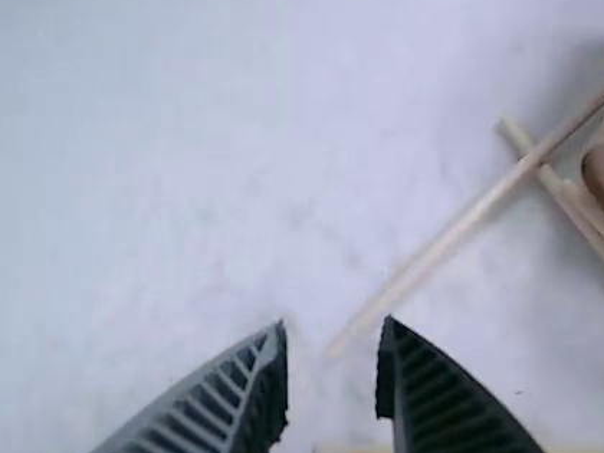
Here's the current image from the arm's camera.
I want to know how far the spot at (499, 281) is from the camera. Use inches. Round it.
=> The spot at (499, 281) sits about 8 in away.
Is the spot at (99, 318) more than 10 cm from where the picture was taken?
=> Yes.
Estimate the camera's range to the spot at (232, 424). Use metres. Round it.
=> Around 0.11 m.
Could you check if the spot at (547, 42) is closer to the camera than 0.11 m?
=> No.
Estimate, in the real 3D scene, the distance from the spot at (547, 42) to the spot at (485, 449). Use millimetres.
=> I'd say 168 mm.
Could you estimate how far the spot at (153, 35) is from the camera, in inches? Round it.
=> It's about 11 in away.
